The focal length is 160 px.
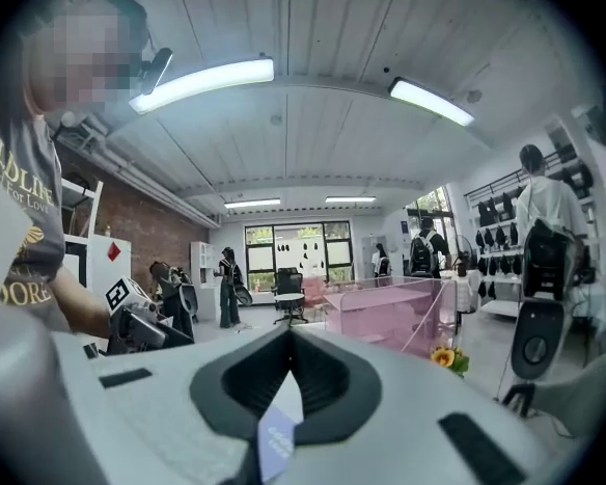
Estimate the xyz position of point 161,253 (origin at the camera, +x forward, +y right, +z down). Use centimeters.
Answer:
(229.2, -263.7, 18.3)

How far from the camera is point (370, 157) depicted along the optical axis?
2.465m

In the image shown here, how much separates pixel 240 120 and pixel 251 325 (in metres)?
3.447

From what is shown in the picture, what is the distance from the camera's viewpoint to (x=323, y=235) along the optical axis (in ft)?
15.627

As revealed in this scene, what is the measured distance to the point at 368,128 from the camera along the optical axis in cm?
182.1

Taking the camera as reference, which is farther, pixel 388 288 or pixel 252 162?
pixel 252 162

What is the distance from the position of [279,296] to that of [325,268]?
2.400 metres

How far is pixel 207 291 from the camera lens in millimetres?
3193

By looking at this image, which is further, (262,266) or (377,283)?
(262,266)

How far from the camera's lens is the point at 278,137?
1922mm

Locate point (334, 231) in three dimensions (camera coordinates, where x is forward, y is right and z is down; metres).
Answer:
(4.761, 0.965, -0.352)

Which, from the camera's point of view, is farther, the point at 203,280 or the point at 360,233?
the point at 360,233

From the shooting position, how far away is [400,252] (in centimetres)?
482.4

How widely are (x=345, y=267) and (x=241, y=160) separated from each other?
3905 millimetres

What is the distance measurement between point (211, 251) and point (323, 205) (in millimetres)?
3460

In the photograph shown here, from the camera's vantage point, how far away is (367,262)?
442.1cm

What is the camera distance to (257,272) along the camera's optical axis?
4477 mm
